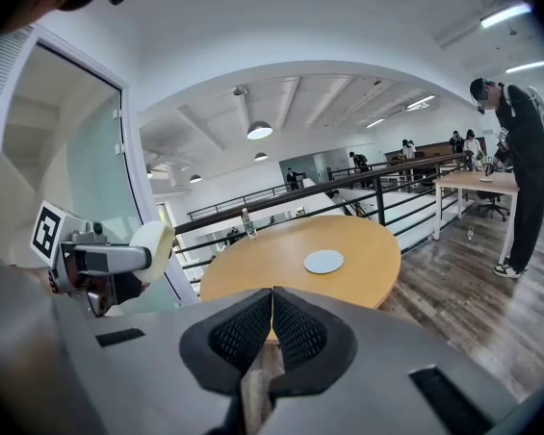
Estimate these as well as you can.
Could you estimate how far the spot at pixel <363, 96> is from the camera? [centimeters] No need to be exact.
~386 cm.
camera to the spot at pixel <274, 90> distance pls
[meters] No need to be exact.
~3.45 m.
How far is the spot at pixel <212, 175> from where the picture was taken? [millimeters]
~6701 mm.
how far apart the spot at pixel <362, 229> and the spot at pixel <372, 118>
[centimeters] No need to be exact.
~819 cm.
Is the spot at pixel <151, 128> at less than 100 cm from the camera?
Nope.
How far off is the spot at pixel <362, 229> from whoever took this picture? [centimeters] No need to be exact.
~72 cm.
